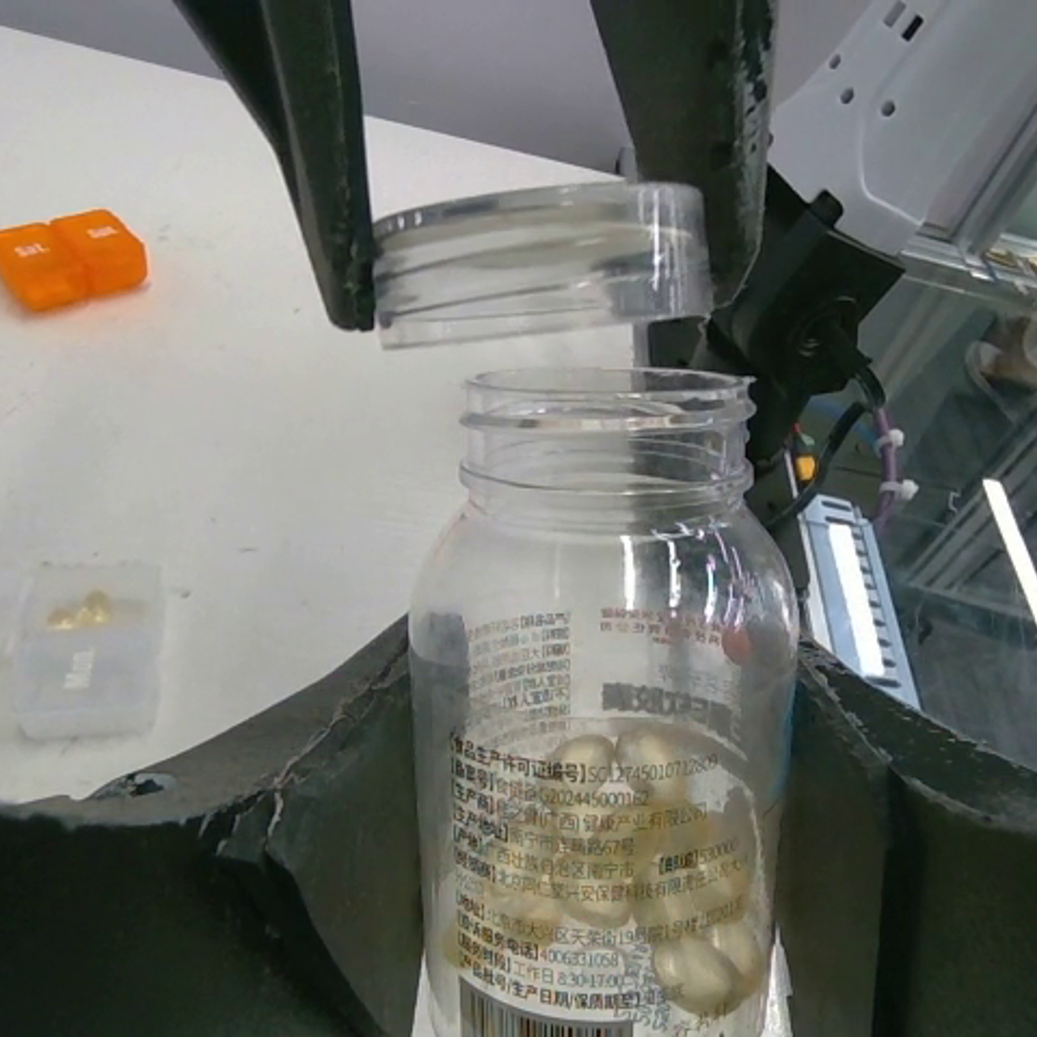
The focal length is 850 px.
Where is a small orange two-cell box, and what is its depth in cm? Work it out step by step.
Pixel: (81, 258)
Endpoints: (59, 220), (76, 300)
Span in pixels = √((76 - 59)² + (300 - 220)²) = 82 px
Physical span ≈ 3.8 cm
Distance from the camera = focal length · physical span / span in pixels = 850 · 3.8 / 82 = 39.4 cm
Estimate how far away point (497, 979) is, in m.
0.103
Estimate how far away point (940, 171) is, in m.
0.324
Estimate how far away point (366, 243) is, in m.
0.089
